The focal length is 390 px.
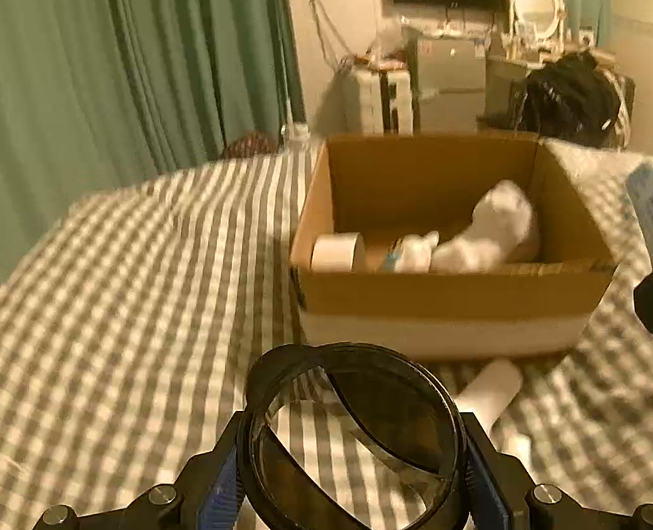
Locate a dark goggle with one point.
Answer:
(349, 449)

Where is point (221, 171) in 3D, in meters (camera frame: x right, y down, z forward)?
(-0.151, -0.137, 0.533)

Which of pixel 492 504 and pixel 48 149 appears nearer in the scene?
pixel 492 504

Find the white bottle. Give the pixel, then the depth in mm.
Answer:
[486, 393], 234 mm

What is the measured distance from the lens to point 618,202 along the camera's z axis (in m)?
0.354

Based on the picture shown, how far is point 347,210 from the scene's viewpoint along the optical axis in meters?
0.405

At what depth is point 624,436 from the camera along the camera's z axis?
0.567ft

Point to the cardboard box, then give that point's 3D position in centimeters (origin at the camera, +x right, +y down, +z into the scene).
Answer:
(448, 305), at (7.6, 2.4, 23.1)

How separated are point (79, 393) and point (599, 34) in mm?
3247

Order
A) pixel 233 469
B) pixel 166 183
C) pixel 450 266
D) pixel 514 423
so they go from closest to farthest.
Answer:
pixel 233 469, pixel 514 423, pixel 450 266, pixel 166 183

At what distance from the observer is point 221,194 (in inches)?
18.61

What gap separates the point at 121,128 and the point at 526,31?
2331mm

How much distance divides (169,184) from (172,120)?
6.039 feet

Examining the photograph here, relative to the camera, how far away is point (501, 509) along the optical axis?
0.060 metres

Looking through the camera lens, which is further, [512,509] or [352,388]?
[352,388]

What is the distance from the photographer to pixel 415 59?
1.699 meters

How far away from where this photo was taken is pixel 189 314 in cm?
31.8

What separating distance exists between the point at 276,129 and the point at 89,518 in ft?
7.682

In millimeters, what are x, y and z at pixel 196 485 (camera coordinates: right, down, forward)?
(-30, 47, 72)

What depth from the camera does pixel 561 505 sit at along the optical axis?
5.6 centimetres
